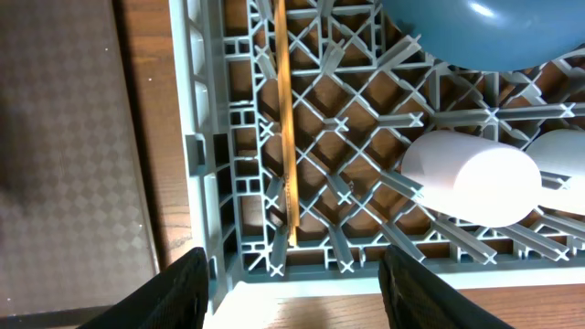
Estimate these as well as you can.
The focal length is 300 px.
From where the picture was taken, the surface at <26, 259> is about 0.325 m away.
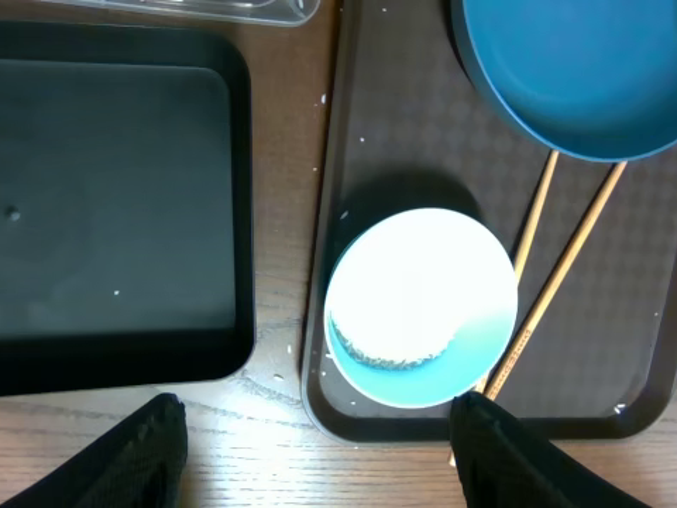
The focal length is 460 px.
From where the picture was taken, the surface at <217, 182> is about 0.274 m away.
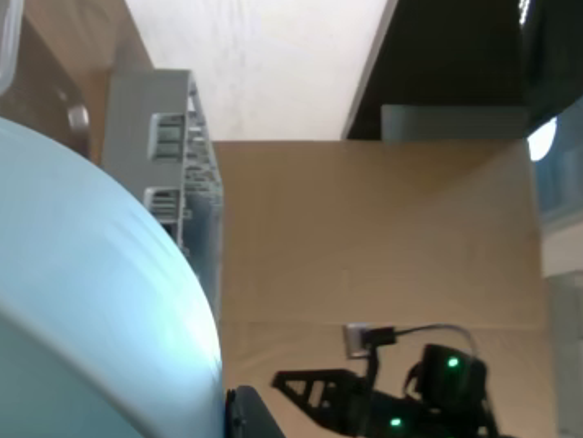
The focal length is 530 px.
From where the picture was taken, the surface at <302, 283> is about 1.141 m away.
